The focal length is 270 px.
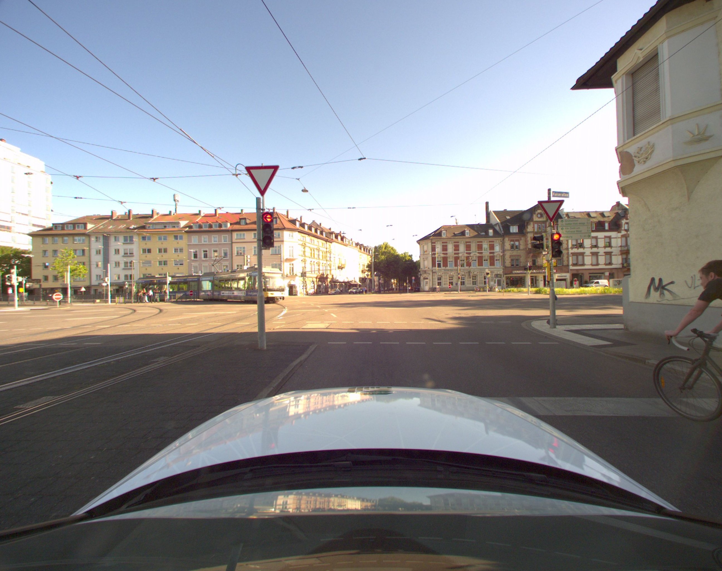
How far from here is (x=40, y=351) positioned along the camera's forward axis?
6.44 m

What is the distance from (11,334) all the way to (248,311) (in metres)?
8.62

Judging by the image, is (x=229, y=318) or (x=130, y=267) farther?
(x=130, y=267)

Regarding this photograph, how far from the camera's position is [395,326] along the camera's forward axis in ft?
31.1

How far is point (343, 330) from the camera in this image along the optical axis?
875cm

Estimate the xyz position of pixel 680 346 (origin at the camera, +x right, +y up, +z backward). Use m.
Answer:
(3.45, -0.68, -2.97)

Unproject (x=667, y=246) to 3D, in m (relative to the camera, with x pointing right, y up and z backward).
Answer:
(7.37, 0.91, -6.61)

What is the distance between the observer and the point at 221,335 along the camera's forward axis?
817cm

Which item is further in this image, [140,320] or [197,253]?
[197,253]

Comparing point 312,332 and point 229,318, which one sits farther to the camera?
point 229,318

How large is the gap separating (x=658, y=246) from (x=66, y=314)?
3132 cm

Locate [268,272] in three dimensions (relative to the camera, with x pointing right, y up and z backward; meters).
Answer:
(-8.69, 0.97, -24.14)

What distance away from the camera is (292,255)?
59322mm

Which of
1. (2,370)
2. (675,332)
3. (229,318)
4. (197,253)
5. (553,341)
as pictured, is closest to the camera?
(675,332)

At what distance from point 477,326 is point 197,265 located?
63620 mm

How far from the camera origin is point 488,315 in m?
12.7

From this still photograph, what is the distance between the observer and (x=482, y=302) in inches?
780

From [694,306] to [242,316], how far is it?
47.5 ft

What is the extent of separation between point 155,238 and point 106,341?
64.6 meters

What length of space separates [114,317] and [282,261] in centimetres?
4339

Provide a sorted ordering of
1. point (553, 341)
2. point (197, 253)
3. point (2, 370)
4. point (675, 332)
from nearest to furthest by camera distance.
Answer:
point (675, 332) → point (2, 370) → point (553, 341) → point (197, 253)

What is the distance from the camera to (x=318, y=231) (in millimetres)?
72781

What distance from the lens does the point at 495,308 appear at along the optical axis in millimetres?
15902
